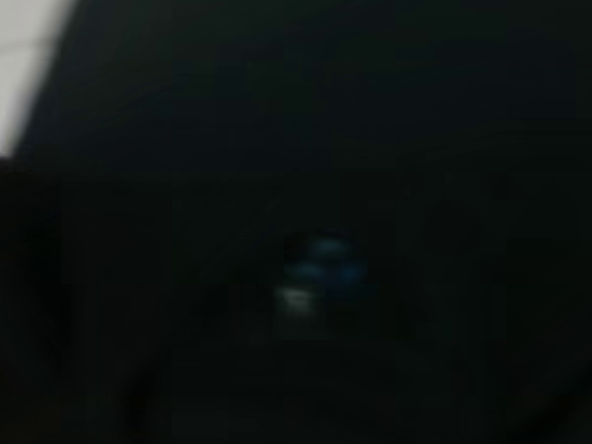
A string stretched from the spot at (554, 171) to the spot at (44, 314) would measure 28.2 cm.
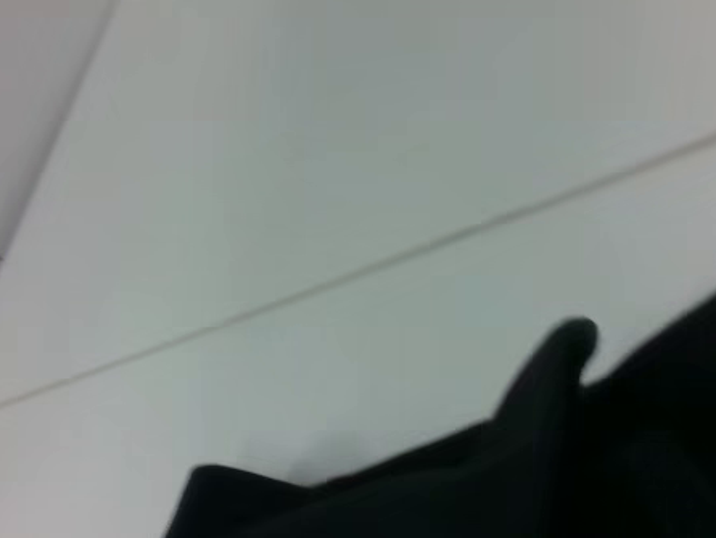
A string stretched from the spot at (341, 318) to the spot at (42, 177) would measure 59.3 cm.
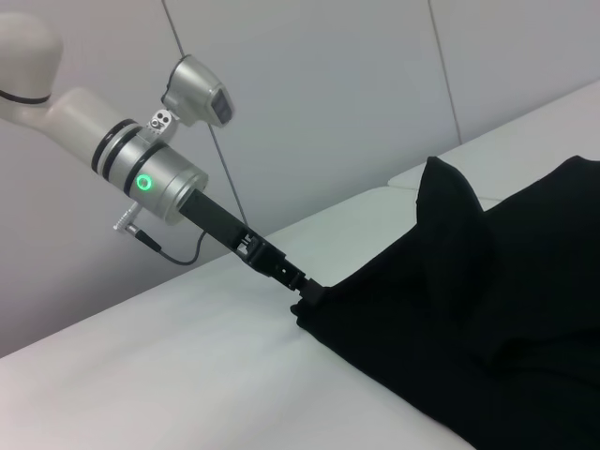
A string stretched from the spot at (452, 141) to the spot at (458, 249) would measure 54.9 cm.
